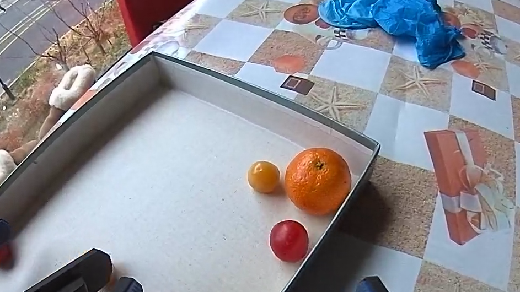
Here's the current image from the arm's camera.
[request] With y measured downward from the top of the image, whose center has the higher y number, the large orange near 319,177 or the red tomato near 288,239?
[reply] The red tomato
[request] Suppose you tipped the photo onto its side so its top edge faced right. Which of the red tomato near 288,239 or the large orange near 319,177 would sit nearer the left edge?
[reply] The red tomato
